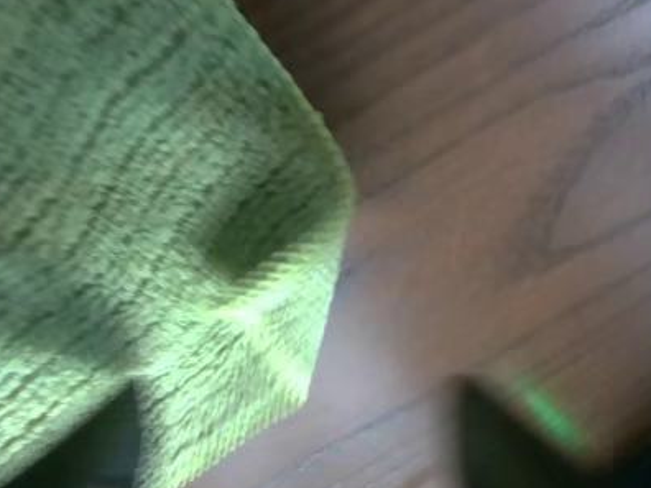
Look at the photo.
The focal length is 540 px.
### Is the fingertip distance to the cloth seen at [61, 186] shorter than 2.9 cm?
No

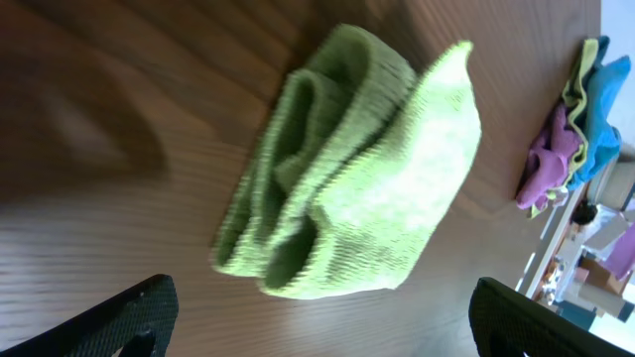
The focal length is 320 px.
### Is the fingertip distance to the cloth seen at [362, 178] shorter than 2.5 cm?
No

